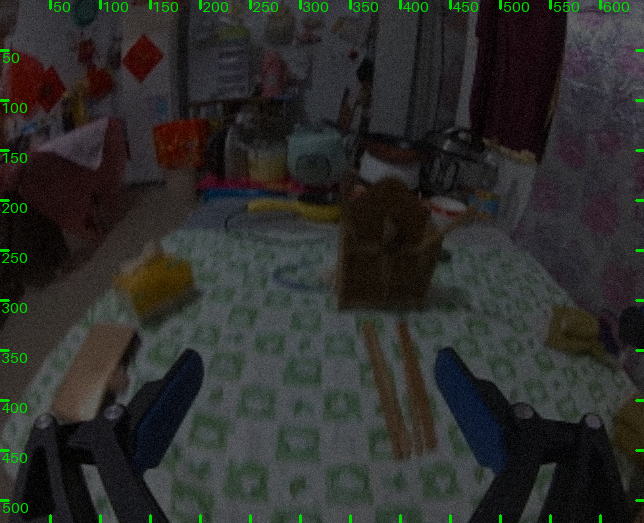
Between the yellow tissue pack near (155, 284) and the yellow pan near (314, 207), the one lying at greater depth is the yellow pan.
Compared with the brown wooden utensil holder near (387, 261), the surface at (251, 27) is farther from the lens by 135.8 centimeters.
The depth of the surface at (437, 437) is 25.4 centimeters.
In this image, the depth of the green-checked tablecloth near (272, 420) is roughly 26.8 centimeters.
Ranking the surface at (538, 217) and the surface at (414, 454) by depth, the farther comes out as the surface at (538, 217).
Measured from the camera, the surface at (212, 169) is 103.5 centimeters away.
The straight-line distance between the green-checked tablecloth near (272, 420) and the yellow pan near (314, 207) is 57.6 centimeters.
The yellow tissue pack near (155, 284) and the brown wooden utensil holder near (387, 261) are 34.0 centimeters apart.
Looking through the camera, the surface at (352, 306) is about 43.9 centimeters away.
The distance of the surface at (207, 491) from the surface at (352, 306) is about 32.7 centimeters.
